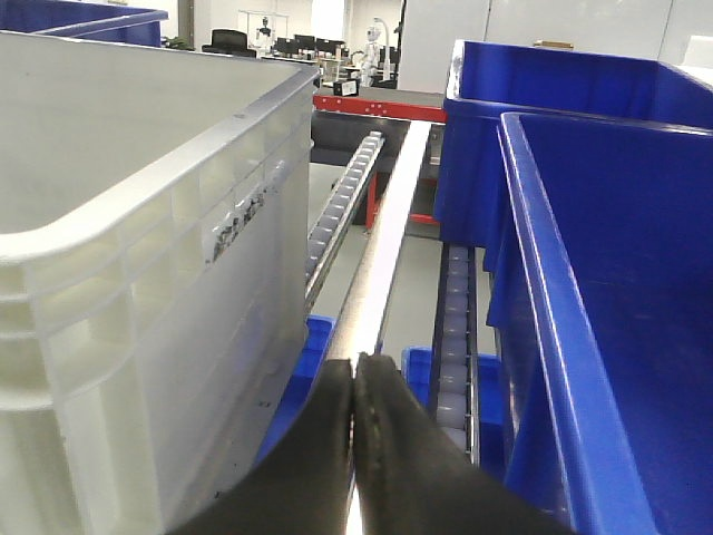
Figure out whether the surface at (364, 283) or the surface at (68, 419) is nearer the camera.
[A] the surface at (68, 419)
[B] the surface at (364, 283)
[A]
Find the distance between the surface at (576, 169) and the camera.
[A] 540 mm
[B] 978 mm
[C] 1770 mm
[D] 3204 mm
[A]
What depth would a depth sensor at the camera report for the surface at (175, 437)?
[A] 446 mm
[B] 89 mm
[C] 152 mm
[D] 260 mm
[D]
